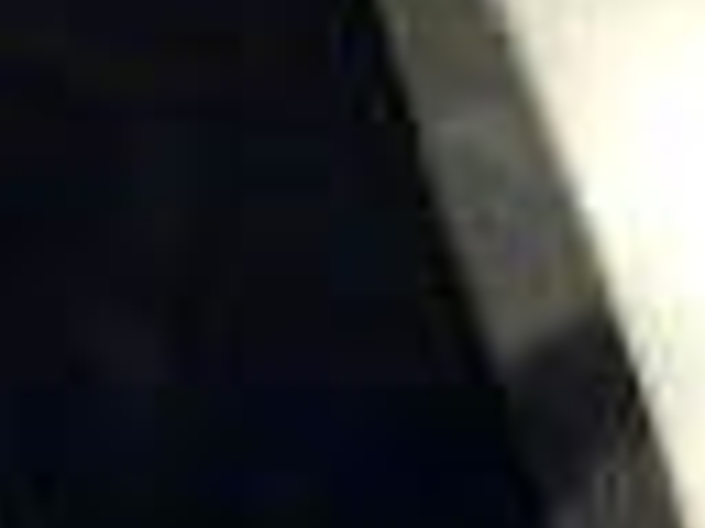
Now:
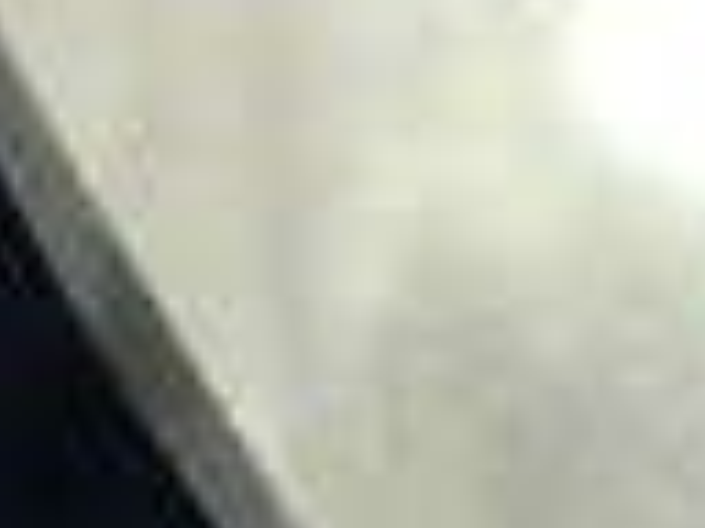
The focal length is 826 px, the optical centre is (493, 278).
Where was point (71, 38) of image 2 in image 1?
[654, 55]
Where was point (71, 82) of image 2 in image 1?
[628, 99]
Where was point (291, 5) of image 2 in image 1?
out of view
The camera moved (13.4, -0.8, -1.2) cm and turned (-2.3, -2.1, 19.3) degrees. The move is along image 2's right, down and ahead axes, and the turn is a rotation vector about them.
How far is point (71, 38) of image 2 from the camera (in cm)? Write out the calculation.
In image 1: (654, 55)
Lens distortion: too large to triangulate
Depth by eye ≈ 19.7 cm
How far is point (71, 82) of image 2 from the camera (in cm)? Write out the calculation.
In image 1: (628, 99)
Lens distortion: too large to triangulate
Depth by eye ≈ 20.2 cm
